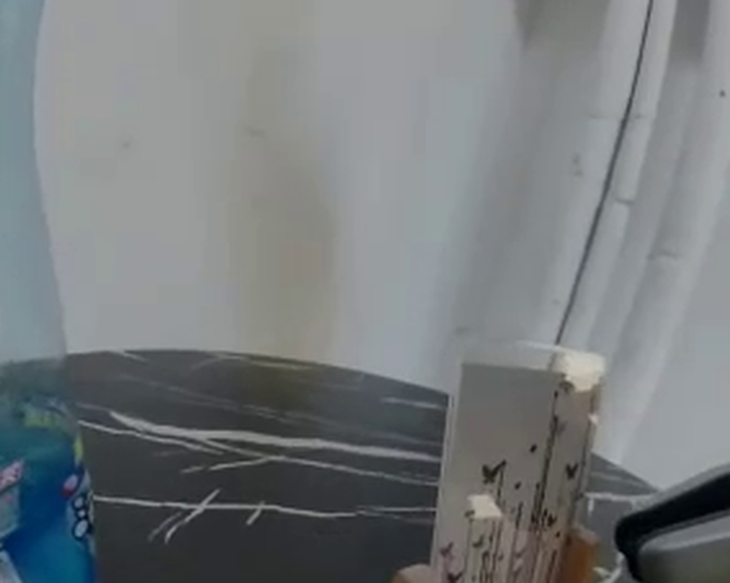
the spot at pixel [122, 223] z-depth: 40.7 centimeters
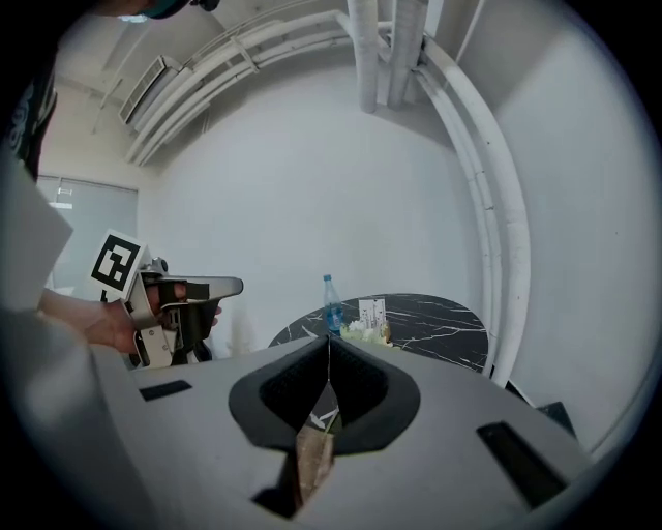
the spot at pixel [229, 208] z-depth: 110.7 centimeters
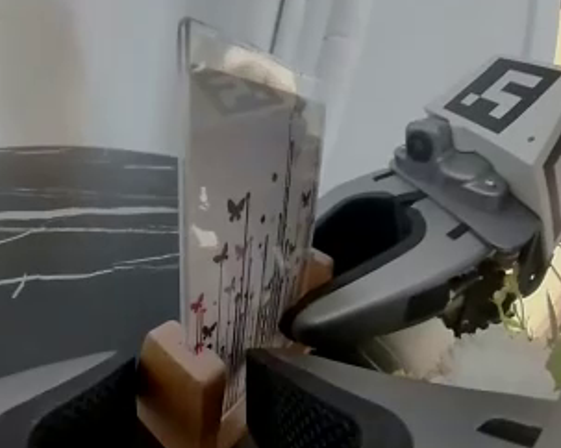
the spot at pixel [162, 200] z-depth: 28.1 centimeters
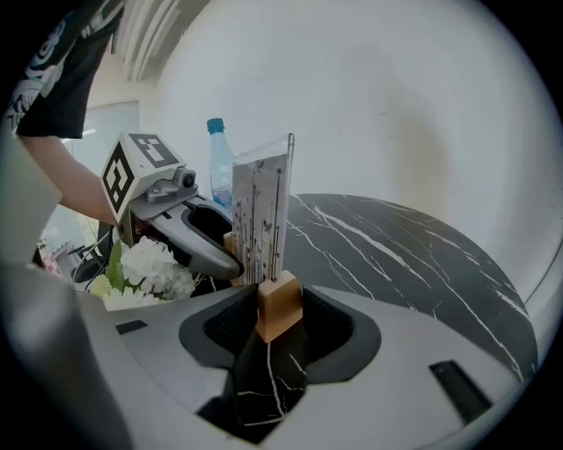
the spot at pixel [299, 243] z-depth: 22.0 centimeters
